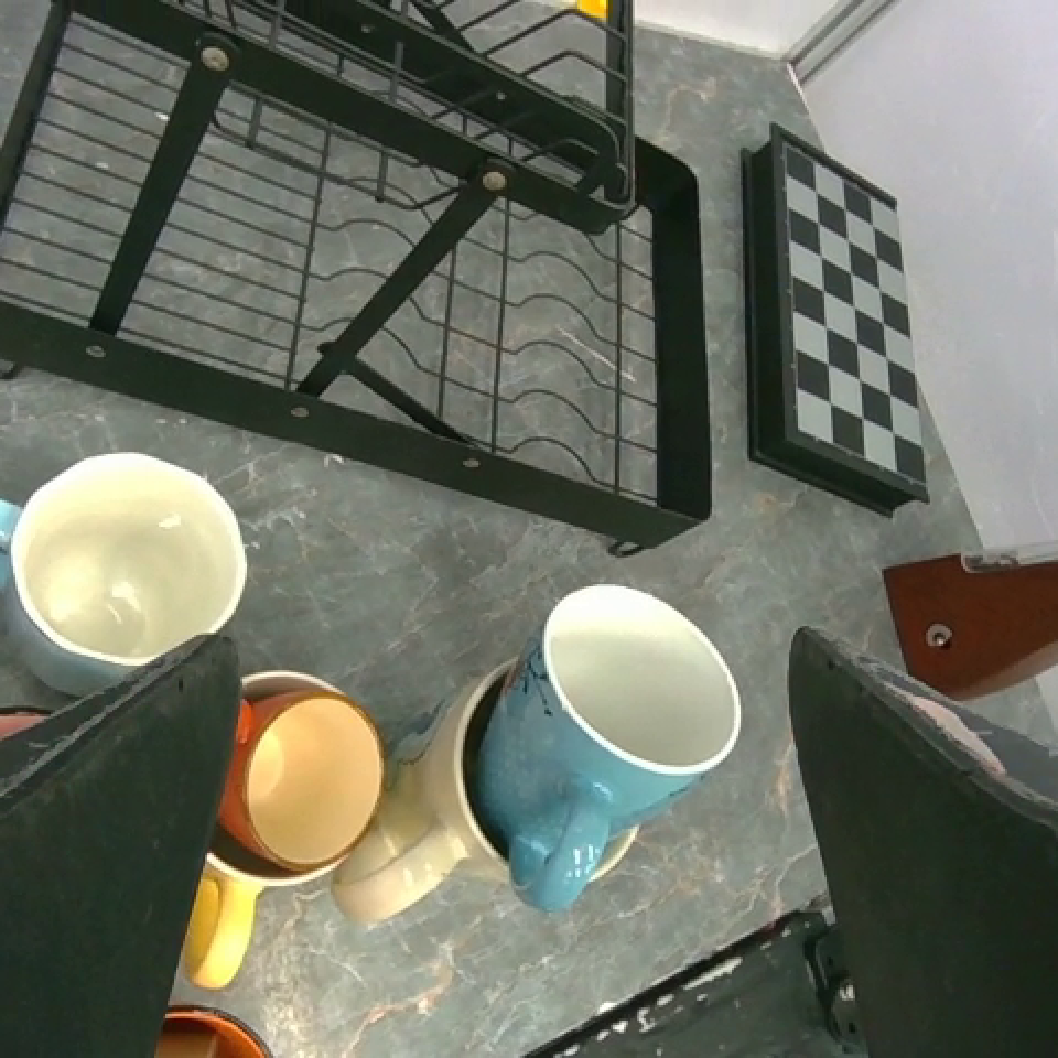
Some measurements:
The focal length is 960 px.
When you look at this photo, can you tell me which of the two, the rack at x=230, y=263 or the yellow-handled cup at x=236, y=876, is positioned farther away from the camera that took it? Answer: The rack is farther.
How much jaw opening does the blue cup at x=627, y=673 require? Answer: roughly 0.071 m
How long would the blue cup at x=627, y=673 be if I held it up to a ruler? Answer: About 0.113 m.
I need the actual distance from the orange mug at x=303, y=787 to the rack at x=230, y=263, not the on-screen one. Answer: That's roughly 0.307 m.
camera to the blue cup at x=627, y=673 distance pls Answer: Depth: 0.383 m.
